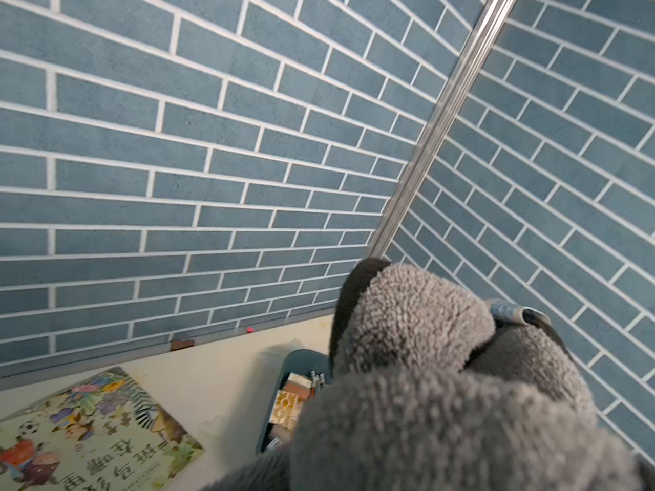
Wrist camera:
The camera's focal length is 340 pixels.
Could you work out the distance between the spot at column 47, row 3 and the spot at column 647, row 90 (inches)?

Roughly 27.8 inches in a straight line.

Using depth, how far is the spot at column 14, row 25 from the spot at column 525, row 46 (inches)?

About 26.2 inches apart.

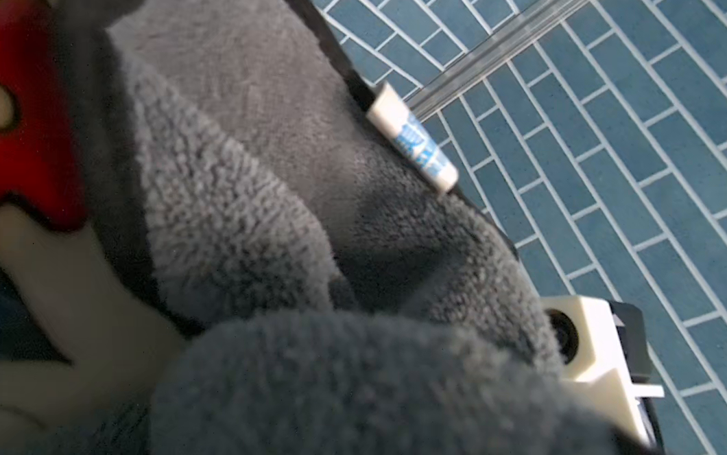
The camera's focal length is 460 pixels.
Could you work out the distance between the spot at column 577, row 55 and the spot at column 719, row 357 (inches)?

Roughly 14.8 inches in a straight line.

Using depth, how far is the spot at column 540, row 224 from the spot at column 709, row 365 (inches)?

About 8.7 inches apart.

